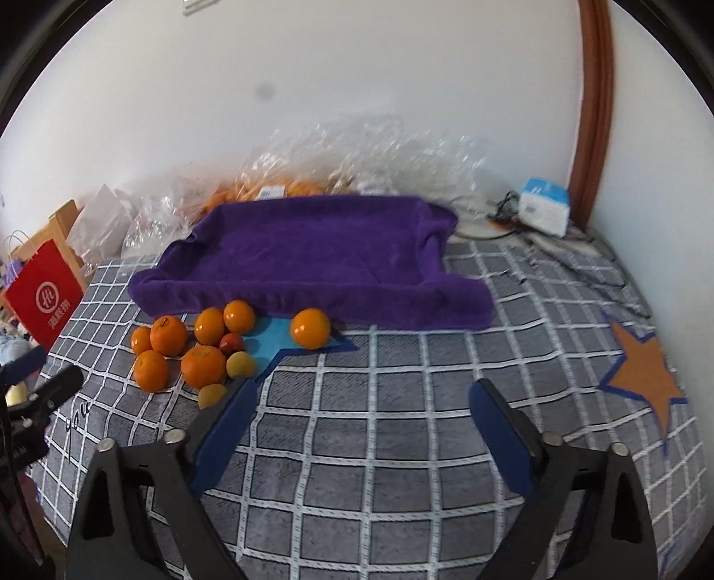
### I want to know how far the spot at pixel 372,423 is from the camera. Reply in plain English.
Roughly 180 millimetres from the viewpoint.

### camera to the spot at pixel 421,414 distance pls
Reply in plain English.
183 millimetres or so.

### Camera distance of the spot at pixel 537,202? Reply in plain English.
About 352 millimetres from the camera.

### How far is the spot at pixel 540,172 to the spot at pixel 143,424? Reply in plain English.
Estimated: 746 millimetres.

### is the spot at pixel 540,172 nearer to camera compared to the spot at pixel 170,300
True or false?
False.

### Who is nearer to the camera, the spot at pixel 243,210 or the spot at pixel 143,424? Reply in plain English.
I'd say the spot at pixel 143,424.

